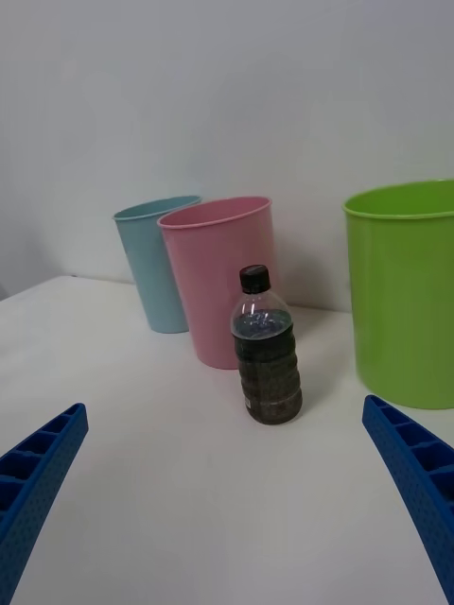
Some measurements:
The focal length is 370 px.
If I'm looking through this camera, how far away is the bottle at [270, 355] (mm)? Just the number.
392
Seen from the camera, which is farther off, the spot at pixel [196, 152] or the spot at pixel [382, 81]?
spot at pixel [196, 152]
I'm wondering how far the bottle at [270, 355] is from the spot at pixel [196, 152]. Report lengths in mm. Just the number.
445
Not the pixel distance, the real one: how far is the spot at pixel [61, 522] from the spot at pixel [347, 586] (mm)? Just the number.
268
Depth check: is the spot at pixel [61, 522] in front of the spot at pixel [347, 586] from the camera's point of view? True or false?
false
